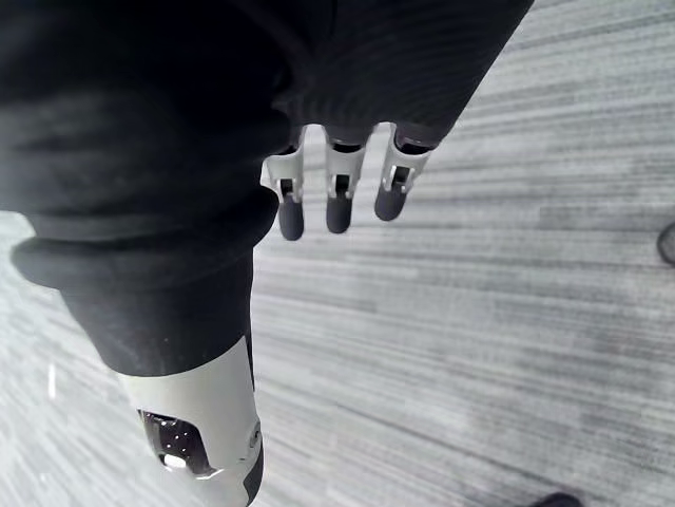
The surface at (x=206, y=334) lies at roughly 6.8 centimeters from the camera.
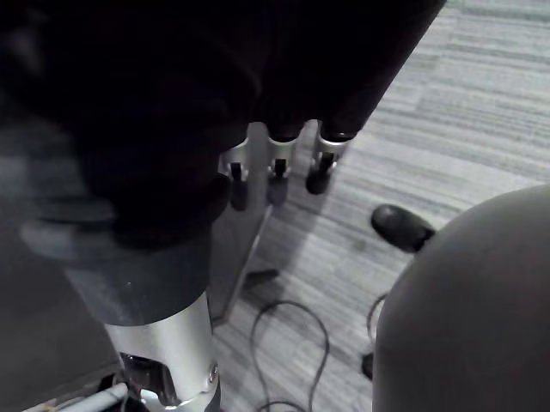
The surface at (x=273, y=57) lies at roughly 6.2 centimeters from the camera.
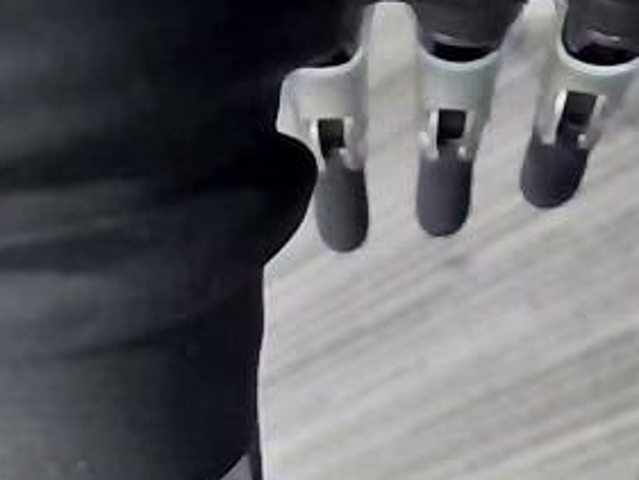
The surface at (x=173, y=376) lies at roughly 6.5 centimeters from the camera.
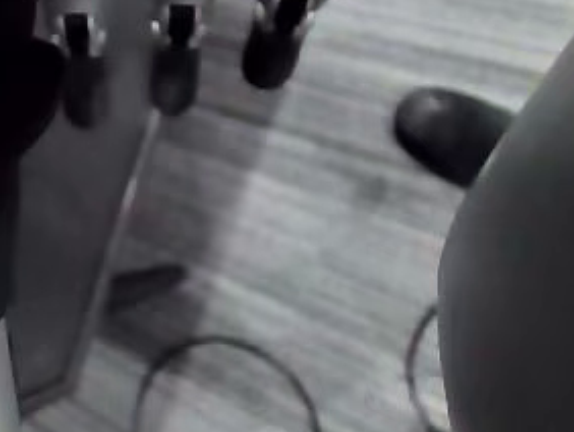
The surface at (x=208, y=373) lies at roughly 66.4 centimeters from the camera.
